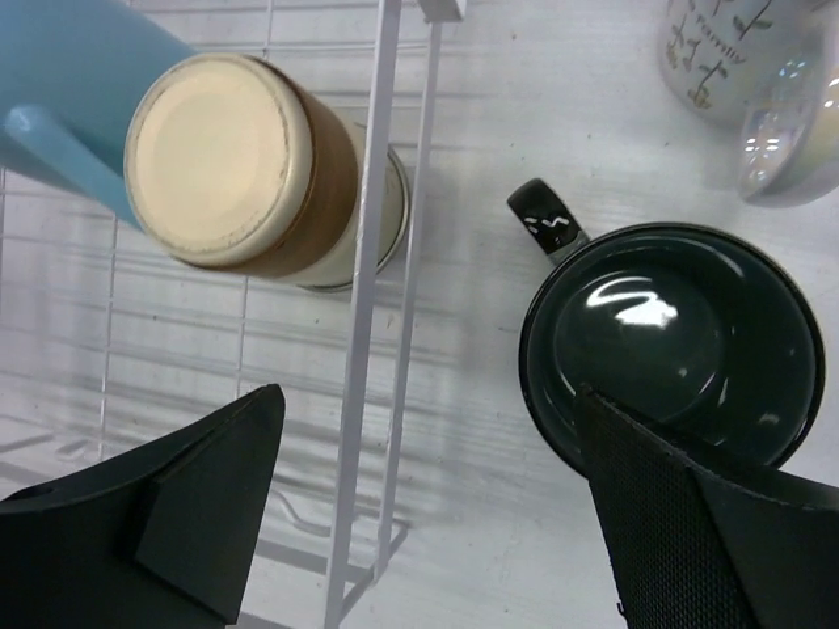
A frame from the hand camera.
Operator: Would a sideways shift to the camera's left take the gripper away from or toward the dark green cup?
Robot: Away from.
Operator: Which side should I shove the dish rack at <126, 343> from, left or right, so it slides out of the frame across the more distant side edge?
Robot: Left.
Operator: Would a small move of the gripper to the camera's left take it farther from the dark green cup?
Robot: Yes.
